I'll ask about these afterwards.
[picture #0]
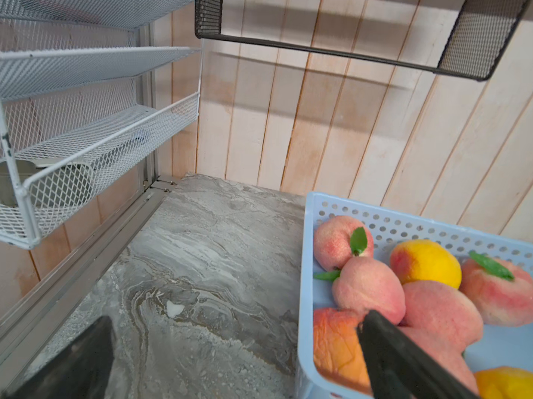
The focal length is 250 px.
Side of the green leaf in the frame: right.
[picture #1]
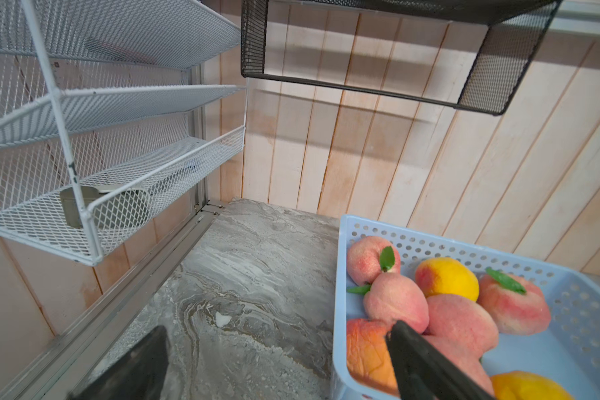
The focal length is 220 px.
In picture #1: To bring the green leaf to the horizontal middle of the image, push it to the left.
